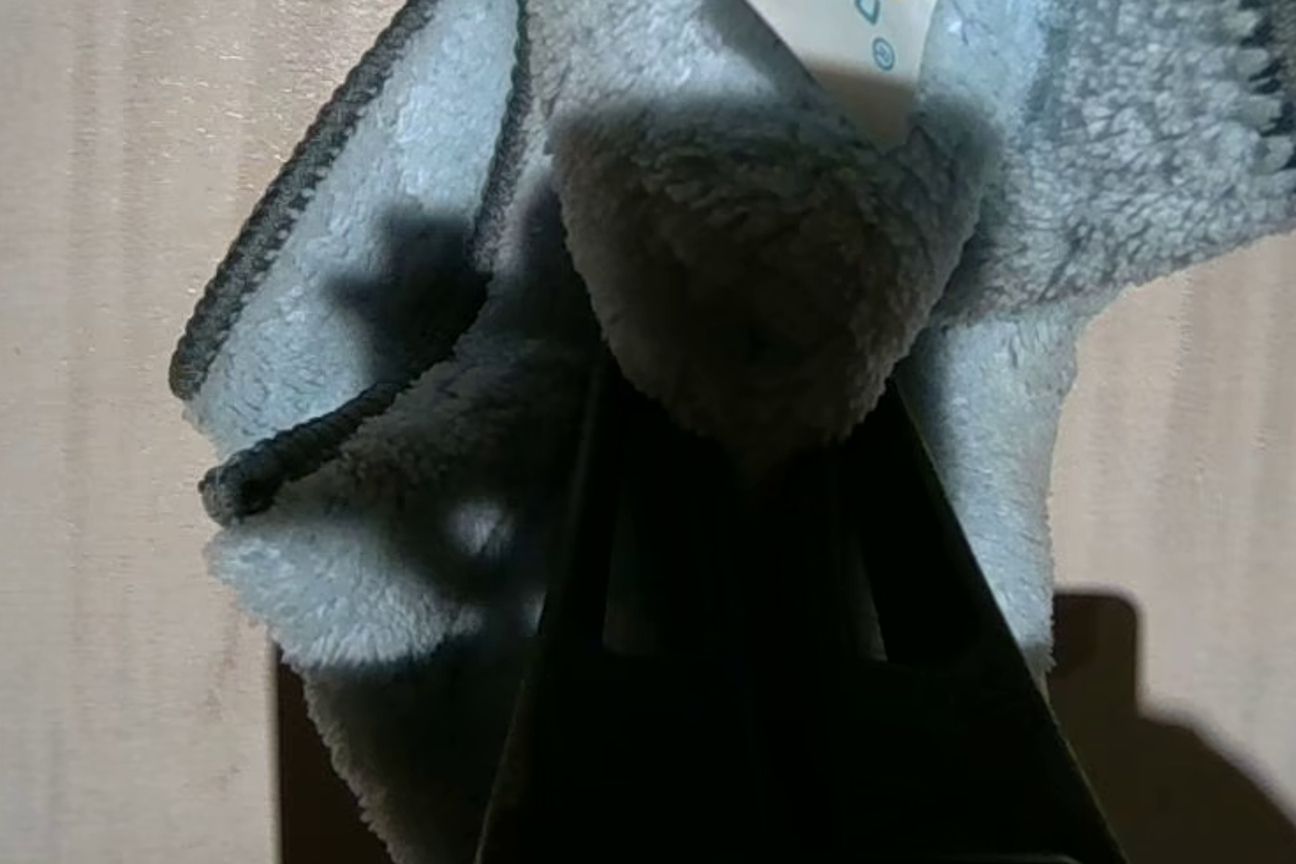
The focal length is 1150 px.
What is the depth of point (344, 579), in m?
0.112
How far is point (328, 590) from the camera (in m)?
0.113
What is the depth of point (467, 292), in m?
0.122
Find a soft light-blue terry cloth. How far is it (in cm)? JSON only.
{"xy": [1127, 124], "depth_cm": 11.2}
